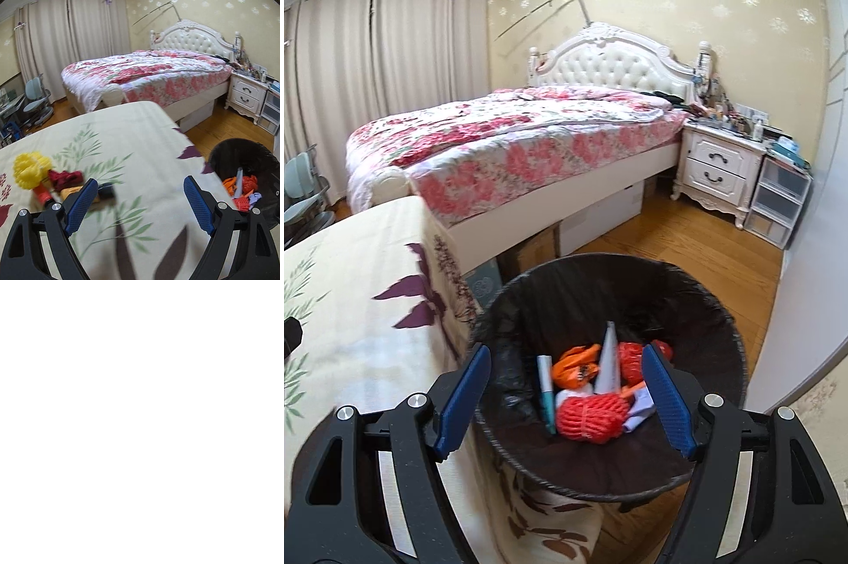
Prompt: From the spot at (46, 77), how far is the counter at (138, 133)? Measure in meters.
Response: roughly 2.78 m

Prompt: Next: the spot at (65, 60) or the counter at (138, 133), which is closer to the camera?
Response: the counter at (138, 133)

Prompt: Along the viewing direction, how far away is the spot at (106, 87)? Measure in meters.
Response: roughly 0.50 m

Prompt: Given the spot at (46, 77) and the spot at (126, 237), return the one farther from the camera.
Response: the spot at (46, 77)

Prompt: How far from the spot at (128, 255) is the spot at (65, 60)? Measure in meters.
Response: roughly 2.97 m

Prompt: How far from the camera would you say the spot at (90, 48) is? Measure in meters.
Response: roughly 2.18 m

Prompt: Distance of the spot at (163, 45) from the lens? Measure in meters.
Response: roughly 2.19 m

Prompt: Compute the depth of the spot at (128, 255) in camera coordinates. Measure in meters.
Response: roughly 0.10 m

